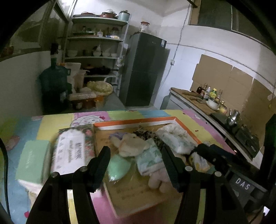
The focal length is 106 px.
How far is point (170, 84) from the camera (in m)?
1.939
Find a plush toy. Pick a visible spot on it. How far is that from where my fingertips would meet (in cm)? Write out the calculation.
Where the fingertips would meet: pixel (137, 147), depth ≈ 13.1 cm
Plush toy: pixel (132, 144), depth ≈ 19.8 cm
Forward = object depth − fingertip depth = 19.8 − 13.1 = 6.7 cm
Right of the fingertips ≈ -0.8 cm
Down from the fingertips ≈ 1.1 cm
Straight-line distance = √(forward² + right² + down²) = √(6.7² + (-0.8)² + 1.1²) = 6.8 cm
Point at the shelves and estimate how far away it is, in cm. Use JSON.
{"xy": [96, 57], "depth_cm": 144.6}
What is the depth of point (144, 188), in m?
0.179
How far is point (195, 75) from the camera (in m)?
1.379
